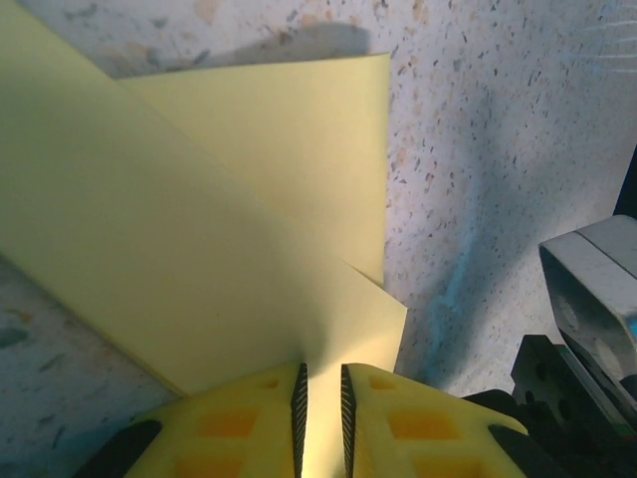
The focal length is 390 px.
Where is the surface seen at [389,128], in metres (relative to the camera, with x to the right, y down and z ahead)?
(0.017, -0.027, 0.094)

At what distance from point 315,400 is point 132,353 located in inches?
2.11

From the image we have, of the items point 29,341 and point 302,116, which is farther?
point 302,116

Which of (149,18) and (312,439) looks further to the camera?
(312,439)

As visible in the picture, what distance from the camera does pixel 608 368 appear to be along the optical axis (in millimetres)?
108

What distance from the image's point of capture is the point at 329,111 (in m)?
0.076

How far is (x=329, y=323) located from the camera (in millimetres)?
96

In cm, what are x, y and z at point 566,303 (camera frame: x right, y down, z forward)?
(7.2, 1.9, 11.2)

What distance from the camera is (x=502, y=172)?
0.156 meters

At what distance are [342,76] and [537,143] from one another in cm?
14.3

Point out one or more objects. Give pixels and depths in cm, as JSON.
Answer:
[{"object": "paper", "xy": [199, 229], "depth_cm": 6.3}]

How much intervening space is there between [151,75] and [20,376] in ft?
0.144

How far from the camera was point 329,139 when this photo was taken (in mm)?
79

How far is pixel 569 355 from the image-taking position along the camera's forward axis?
0.142 metres

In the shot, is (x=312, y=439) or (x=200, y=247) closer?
(x=200, y=247)

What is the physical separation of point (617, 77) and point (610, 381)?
0.773ft

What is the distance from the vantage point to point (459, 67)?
109mm

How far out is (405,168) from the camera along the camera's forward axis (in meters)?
0.104
